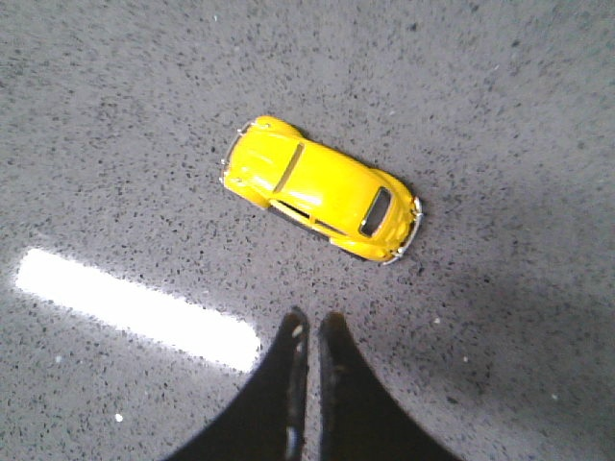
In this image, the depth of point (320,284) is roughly 26.6 cm.
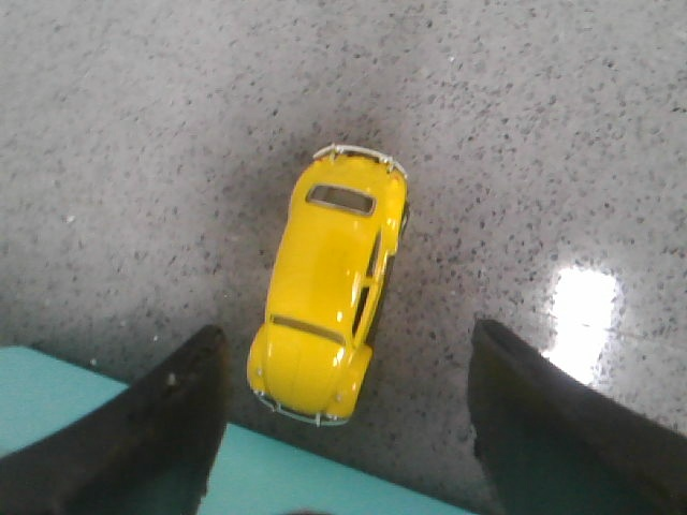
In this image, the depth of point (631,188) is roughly 21.0 cm.
